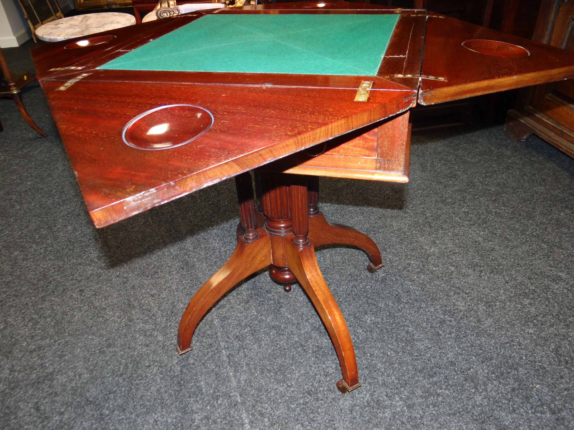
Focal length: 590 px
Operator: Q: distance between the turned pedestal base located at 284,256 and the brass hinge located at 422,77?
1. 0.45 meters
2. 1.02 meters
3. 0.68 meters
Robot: 1
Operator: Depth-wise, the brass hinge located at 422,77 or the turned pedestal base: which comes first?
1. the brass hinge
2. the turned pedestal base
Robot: 1
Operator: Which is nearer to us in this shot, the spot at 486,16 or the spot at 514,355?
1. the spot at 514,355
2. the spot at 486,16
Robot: 1
